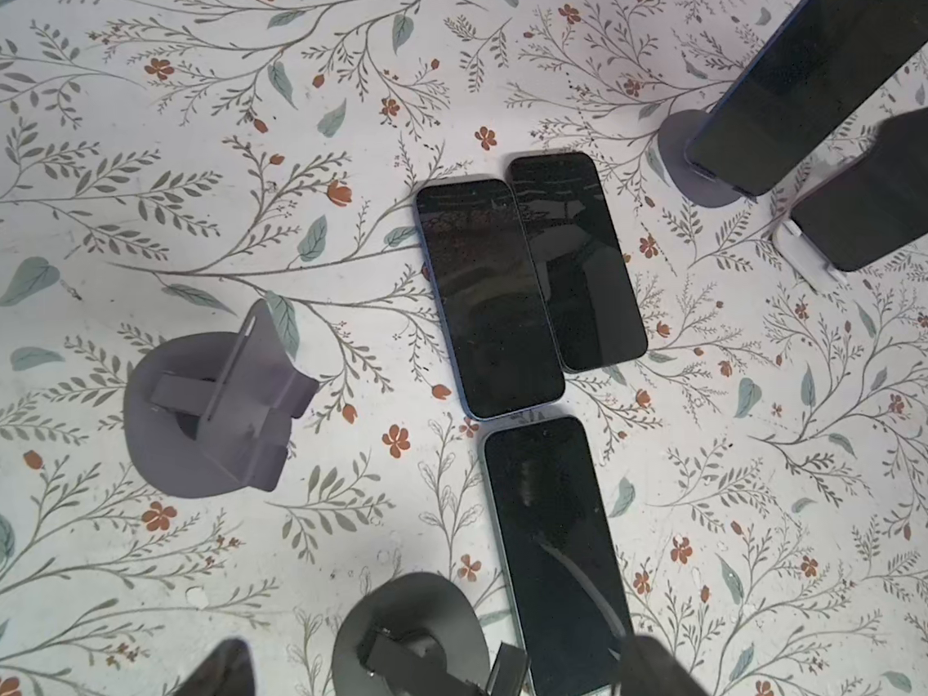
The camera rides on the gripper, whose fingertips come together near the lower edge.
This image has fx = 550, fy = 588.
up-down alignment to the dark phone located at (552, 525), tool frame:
14.1 cm down
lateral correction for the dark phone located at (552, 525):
6.8 cm to the right
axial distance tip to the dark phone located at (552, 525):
18.5 cm
